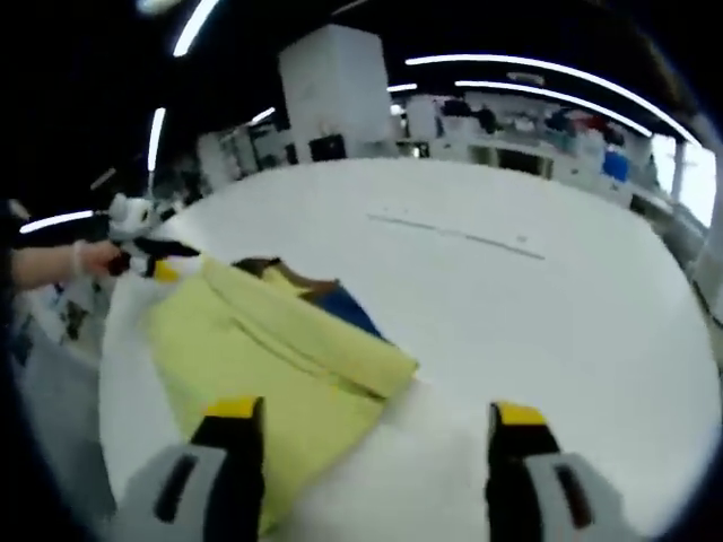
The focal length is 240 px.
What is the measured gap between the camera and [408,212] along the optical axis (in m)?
0.403

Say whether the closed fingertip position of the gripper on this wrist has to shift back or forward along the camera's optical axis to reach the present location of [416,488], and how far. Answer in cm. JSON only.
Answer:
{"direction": "back", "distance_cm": 2.6}

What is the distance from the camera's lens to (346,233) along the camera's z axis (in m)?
0.367

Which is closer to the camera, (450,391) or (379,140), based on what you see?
(450,391)

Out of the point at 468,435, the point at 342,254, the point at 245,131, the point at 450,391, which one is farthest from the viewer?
the point at 245,131

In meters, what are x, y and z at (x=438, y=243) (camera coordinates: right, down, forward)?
(0.092, -0.066, 0.310)

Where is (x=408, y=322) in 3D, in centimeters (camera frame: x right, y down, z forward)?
(3.3, 2.7, 20.7)

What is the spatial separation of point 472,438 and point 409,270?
190 millimetres

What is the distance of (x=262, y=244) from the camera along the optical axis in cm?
38.7

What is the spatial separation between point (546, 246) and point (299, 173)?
3.474ft

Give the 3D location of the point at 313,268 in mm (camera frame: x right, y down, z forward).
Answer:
(-74, -30, 296)

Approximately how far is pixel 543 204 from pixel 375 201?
38.6cm

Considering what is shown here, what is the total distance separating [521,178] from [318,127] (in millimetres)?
2646

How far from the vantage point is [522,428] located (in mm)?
69

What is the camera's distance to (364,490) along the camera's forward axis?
0.340ft

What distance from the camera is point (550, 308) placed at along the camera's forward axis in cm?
19.0

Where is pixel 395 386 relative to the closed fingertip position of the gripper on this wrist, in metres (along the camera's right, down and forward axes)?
(0.005, 0.007, 0.018)

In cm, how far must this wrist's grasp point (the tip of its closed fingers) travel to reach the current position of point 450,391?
5.2

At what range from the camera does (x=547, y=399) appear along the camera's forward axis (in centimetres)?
12.6

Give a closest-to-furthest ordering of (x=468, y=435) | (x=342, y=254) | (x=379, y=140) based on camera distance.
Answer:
(x=468, y=435), (x=342, y=254), (x=379, y=140)

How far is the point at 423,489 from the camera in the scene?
0.329ft

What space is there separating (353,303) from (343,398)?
9.6 cm

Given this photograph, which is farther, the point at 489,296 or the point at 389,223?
the point at 389,223

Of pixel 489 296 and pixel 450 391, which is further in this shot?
pixel 489 296

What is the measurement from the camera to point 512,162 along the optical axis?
7.597 ft

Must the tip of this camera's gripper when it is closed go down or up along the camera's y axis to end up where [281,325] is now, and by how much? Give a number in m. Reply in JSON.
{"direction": "up", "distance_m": 0.024}

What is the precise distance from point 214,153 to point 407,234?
6.038 m
